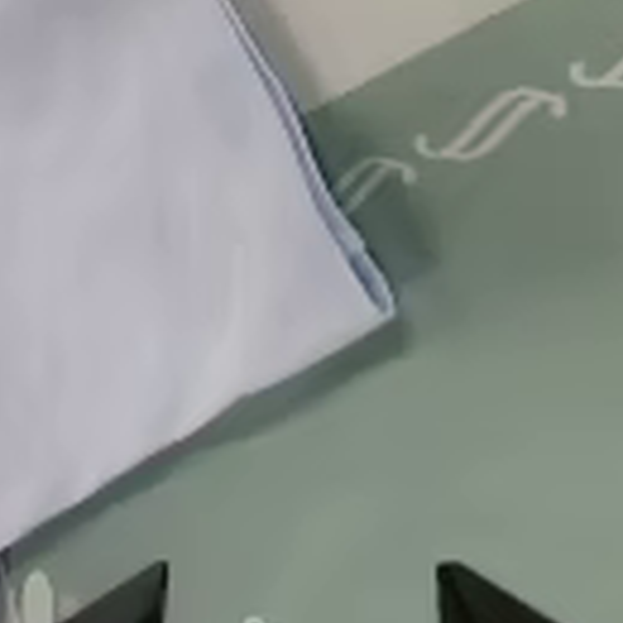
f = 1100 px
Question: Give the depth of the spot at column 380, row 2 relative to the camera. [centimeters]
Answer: Roughly 23.5 centimeters from the viewpoint.

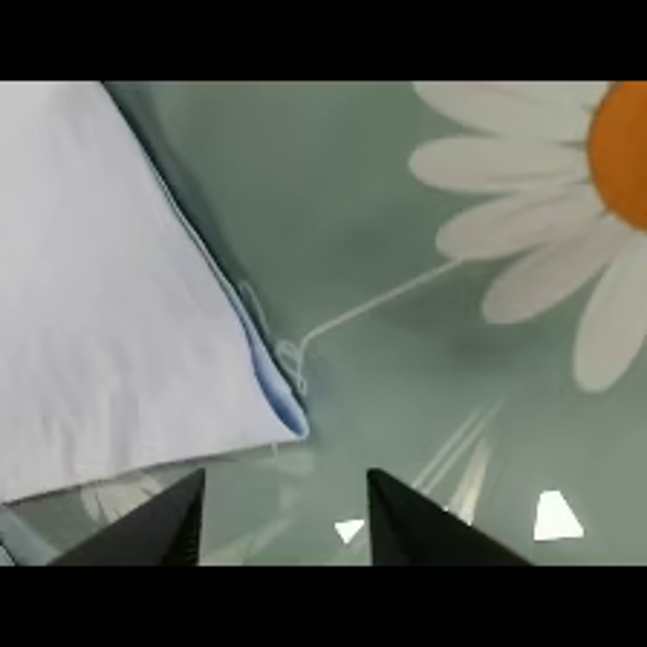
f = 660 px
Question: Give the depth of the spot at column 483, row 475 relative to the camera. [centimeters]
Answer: Roughly 20.6 centimeters from the viewpoint.

